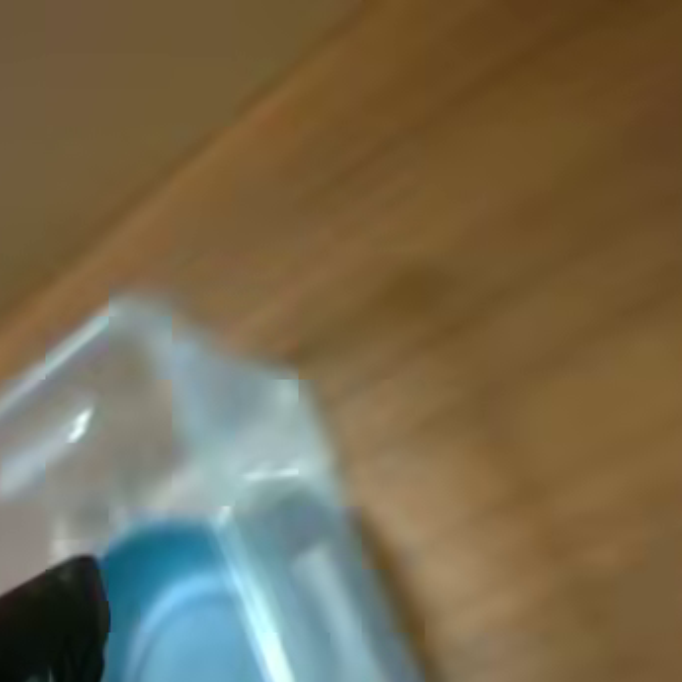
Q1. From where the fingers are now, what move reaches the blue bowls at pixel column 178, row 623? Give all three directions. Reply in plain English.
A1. 0.159 m to the left, 0.262 m down and 0.233 m forward, relative to the hand.

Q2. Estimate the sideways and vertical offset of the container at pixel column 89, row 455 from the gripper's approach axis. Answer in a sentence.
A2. To line the gripper up with the container at pixel column 89, row 455 in its own frame, it should move 0.202 m to the left and 0.146 m down.

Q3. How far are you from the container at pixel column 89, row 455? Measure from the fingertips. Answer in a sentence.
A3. The fingertips are 0.356 m from the container at pixel column 89, row 455.

